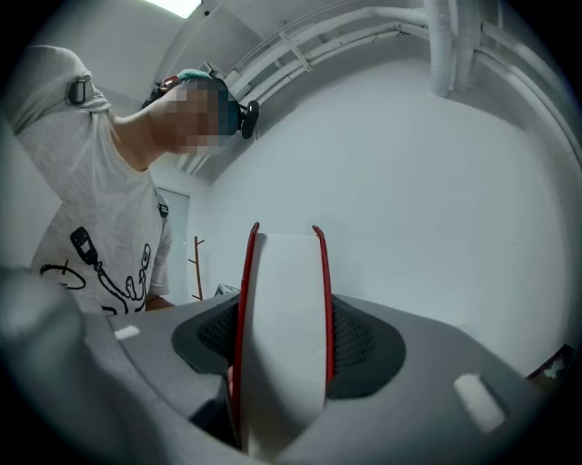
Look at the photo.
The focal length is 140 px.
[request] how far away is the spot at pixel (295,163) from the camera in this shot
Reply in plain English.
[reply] Measured from the camera, the spot at pixel (295,163) is 109.5 centimeters away.
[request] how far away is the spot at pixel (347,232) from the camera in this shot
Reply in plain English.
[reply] Measured from the camera, the spot at pixel (347,232) is 77.3 centimeters away.
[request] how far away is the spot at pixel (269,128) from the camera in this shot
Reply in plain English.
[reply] Measured from the camera, the spot at pixel (269,128) is 139.3 centimeters away.
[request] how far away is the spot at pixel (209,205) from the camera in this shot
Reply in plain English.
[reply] Measured from the camera, the spot at pixel (209,205) is 185.0 centimeters away.
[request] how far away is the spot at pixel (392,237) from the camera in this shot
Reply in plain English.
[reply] Measured from the camera, the spot at pixel (392,237) is 62.1 centimeters away.
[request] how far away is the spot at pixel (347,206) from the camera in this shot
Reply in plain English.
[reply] Measured from the camera, the spot at pixel (347,206) is 79.7 centimeters away.
